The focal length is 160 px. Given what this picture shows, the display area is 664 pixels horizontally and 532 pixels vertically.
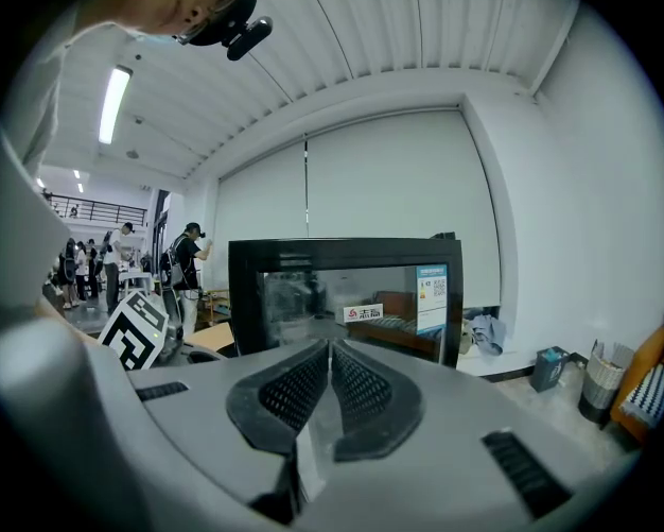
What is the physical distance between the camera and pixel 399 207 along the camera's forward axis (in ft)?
4.164

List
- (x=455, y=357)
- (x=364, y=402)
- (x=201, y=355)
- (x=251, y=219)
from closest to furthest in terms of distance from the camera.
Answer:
(x=364, y=402)
(x=201, y=355)
(x=455, y=357)
(x=251, y=219)

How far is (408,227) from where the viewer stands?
4.089ft

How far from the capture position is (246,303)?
0.199 m

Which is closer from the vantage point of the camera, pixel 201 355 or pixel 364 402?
pixel 364 402

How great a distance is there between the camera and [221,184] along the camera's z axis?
2.231 meters

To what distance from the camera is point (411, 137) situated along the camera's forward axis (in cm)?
118.3

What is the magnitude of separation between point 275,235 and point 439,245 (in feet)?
5.747

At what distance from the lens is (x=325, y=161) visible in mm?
1520

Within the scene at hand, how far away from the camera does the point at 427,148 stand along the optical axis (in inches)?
44.62

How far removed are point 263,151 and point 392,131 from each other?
65.06 inches

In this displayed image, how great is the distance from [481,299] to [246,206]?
279.5cm

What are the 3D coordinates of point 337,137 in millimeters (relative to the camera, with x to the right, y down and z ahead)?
(59, -1408, 1460)

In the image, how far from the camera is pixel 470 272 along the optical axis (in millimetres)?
1062

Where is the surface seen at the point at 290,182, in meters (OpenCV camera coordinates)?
(-0.487, -0.966, 1.682)

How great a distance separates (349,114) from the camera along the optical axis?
129.7cm

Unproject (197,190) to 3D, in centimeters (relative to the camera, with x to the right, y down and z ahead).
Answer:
(-243.1, -133.9, 221.9)

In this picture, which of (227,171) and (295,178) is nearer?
(295,178)

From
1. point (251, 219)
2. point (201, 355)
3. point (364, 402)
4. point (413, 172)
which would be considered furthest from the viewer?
point (251, 219)

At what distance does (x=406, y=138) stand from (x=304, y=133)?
1168 millimetres

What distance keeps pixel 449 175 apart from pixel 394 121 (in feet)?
2.673

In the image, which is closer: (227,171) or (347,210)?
(347,210)

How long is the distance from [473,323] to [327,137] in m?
2.346
